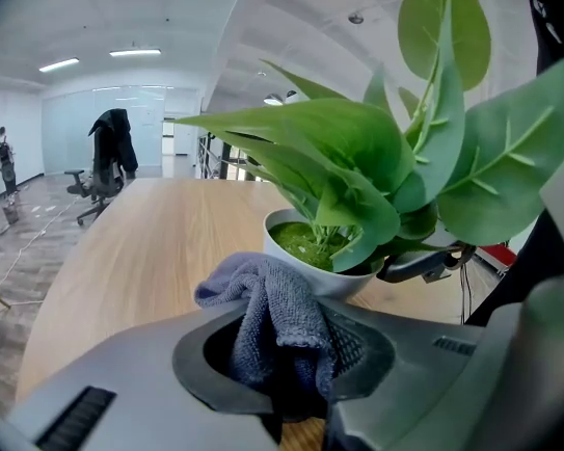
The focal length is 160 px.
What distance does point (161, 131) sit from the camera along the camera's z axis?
3.264 m

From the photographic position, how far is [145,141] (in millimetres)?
3097

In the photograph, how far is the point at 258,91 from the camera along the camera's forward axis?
456.7 centimetres

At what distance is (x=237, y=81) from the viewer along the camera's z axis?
156.34 inches

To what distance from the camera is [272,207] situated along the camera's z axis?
49.1cm

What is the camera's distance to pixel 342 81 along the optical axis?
3480 mm

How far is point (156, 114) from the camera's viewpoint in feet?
9.739

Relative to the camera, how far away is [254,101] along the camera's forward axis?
204.26 inches
